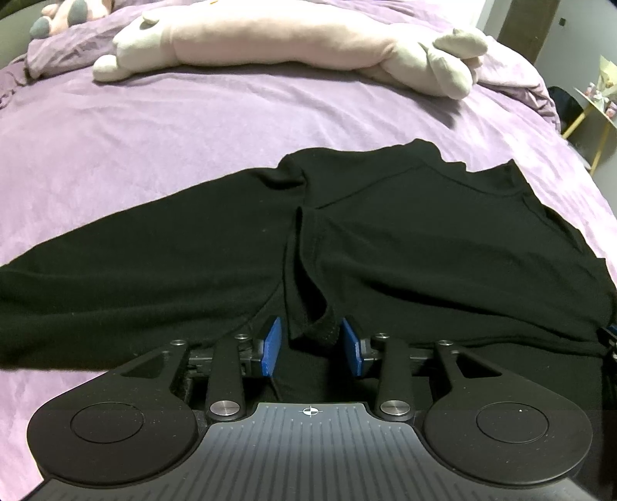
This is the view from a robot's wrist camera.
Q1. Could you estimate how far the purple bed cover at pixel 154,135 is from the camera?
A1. The purple bed cover at pixel 154,135 is at a depth of 0.255 m.

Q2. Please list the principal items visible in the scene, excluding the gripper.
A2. Black garment, purple bedding, long pale plush toy, another plush toy partly in view.

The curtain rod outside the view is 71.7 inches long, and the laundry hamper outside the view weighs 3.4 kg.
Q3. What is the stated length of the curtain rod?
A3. The curtain rod is stated to be 71.7 inches long.

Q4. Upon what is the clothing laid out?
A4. On a purple bed cover.

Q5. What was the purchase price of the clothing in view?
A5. The price of the clothing cannot be determined from the photo.

